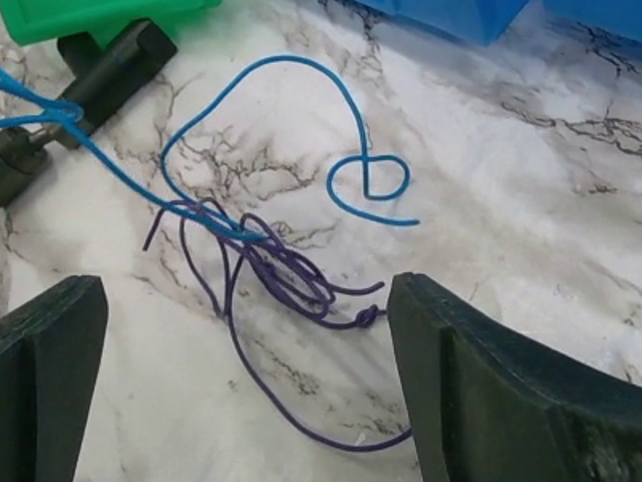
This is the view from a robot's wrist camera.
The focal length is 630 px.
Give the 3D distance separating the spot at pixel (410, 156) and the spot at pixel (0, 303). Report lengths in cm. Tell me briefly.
Roughly 20.4 cm.
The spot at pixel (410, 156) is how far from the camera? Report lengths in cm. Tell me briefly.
24.1 cm, roughly.
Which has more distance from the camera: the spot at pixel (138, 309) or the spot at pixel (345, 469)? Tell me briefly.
The farther one is the spot at pixel (138, 309).
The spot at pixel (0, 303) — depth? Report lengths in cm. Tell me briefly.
29.2 cm, roughly.
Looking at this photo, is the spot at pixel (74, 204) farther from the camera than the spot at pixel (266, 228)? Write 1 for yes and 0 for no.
1
